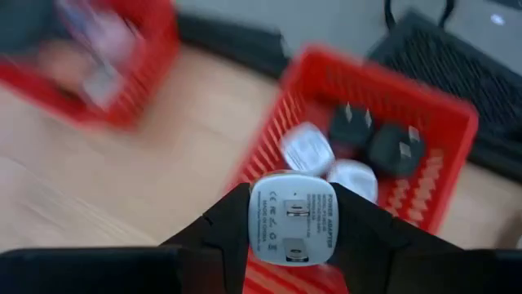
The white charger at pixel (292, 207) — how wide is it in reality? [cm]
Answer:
2.8 cm.
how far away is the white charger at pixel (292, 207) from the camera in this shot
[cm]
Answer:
8.3 cm.
